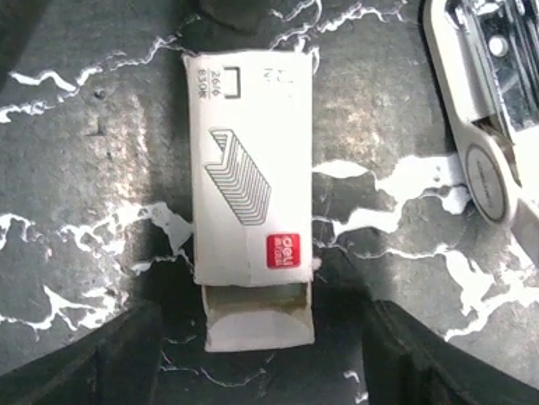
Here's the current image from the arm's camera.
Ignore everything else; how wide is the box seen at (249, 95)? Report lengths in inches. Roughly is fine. Approximately 1 inch
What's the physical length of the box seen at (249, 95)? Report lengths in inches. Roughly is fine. Approximately 3 inches
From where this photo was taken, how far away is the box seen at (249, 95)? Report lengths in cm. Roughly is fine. Approximately 12 centimeters
